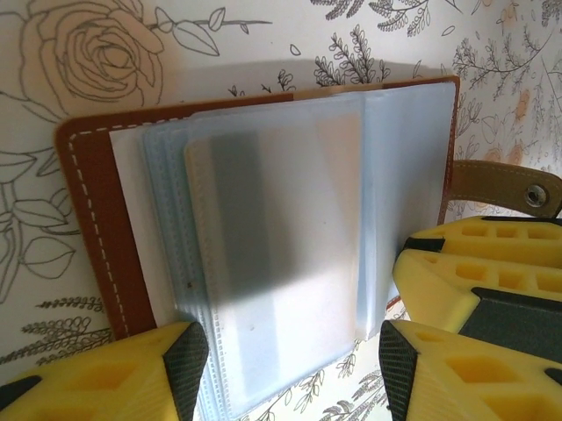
The segment joining the tan strap at (505, 189) and the reddish-brown leather cover at (92, 237) has a length of 16.0 cm.
Taking depth into account, pixel (188, 280) and pixel (503, 108) are 21.1 cm apart.
The z-distance from the camera to the tan strap at (505, 189) is 15.0 cm.
Out of pixel (82, 368) and pixel (335, 387), closest to the camera is pixel (82, 368).
